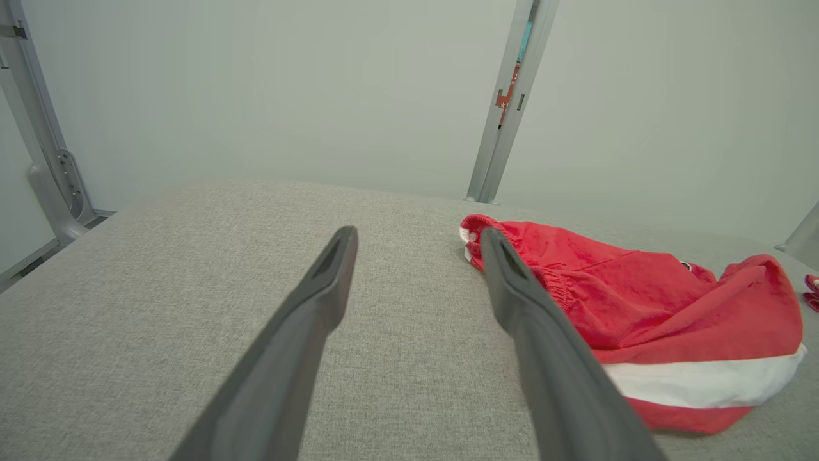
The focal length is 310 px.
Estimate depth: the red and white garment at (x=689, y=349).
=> Close to 22.1 centimeters.
